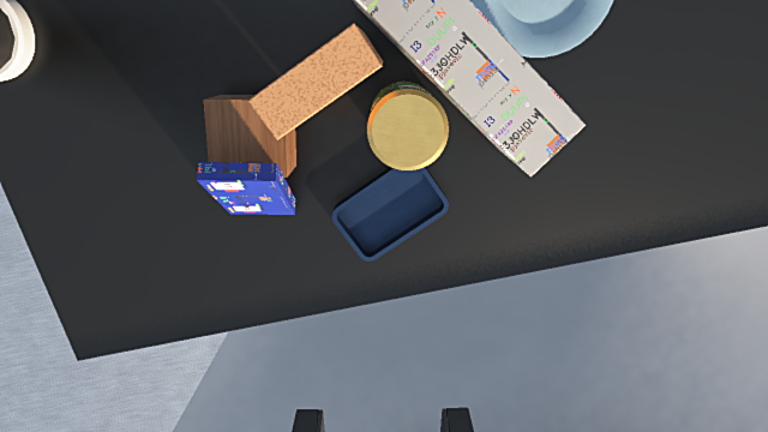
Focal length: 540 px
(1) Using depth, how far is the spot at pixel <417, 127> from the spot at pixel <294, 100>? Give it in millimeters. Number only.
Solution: 113
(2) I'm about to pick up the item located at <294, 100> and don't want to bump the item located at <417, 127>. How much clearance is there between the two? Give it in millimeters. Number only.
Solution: 21
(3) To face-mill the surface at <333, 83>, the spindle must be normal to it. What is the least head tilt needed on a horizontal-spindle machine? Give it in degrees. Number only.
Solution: 90
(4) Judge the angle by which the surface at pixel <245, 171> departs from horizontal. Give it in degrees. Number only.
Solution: 32
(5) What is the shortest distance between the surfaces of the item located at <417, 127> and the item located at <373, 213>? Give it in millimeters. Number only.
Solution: 9
